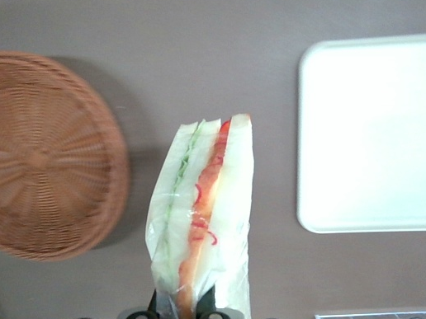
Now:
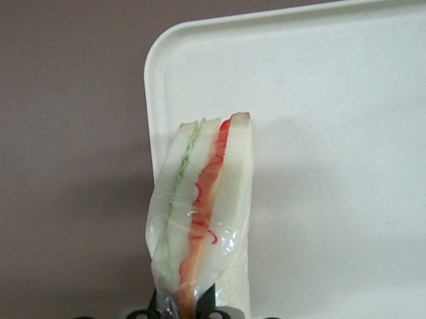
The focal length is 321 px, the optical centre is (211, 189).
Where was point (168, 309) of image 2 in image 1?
on the gripper
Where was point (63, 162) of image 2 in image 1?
hidden
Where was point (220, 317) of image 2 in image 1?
on the gripper
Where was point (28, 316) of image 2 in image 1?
hidden
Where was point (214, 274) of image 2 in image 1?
moved
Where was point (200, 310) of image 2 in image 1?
on the gripper
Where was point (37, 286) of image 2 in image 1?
hidden
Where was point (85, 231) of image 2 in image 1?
hidden
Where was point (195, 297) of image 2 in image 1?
moved
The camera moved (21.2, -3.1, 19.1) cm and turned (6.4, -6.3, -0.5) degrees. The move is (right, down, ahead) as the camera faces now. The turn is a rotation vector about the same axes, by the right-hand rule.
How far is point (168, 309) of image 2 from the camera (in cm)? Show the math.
Match in image 1: it moves with the camera, so can't triangulate
Estimated depth ~ 12.8 cm
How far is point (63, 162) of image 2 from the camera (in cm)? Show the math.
Match in image 1: hidden, so can't triangulate
Estimated depth ~ 26.2 cm
